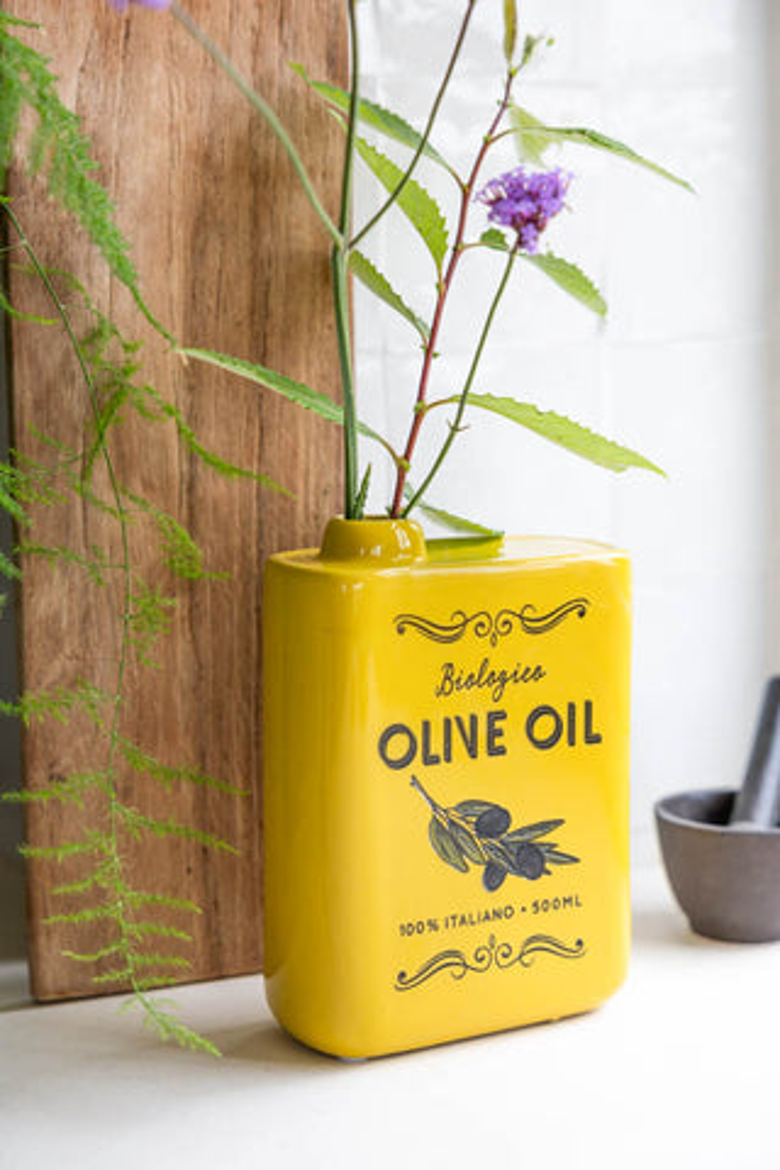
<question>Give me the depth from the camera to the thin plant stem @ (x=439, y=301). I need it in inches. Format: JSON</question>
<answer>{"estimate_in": 34.2}</answer>
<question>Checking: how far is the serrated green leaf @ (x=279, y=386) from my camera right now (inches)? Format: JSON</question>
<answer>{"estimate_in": 33.4}</answer>
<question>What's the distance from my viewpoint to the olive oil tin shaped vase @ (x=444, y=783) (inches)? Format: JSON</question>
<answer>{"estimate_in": 33.6}</answer>
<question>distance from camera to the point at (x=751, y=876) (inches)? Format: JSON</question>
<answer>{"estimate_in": 37.8}</answer>
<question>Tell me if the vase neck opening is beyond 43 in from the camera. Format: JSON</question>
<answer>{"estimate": false}</answer>
